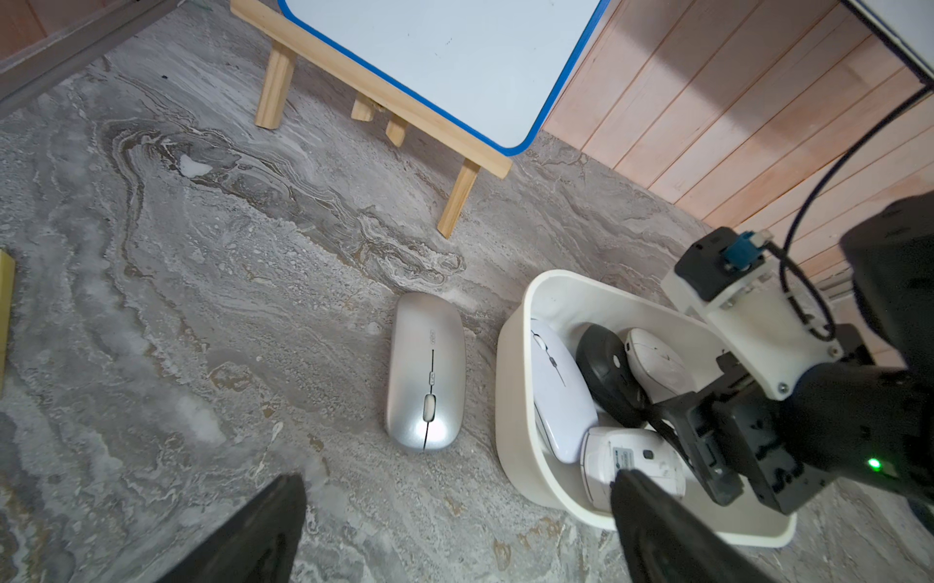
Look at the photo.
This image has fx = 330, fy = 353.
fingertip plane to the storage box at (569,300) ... 19 cm.
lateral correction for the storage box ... 10 cm to the right.
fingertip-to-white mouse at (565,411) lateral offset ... 8 cm to the right.
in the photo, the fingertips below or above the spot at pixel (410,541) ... Above.
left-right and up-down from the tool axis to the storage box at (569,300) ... 10 cm to the right, 4 cm down.
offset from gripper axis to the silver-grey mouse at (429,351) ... 2 cm to the left, 5 cm down.
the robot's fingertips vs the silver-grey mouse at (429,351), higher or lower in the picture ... Lower.
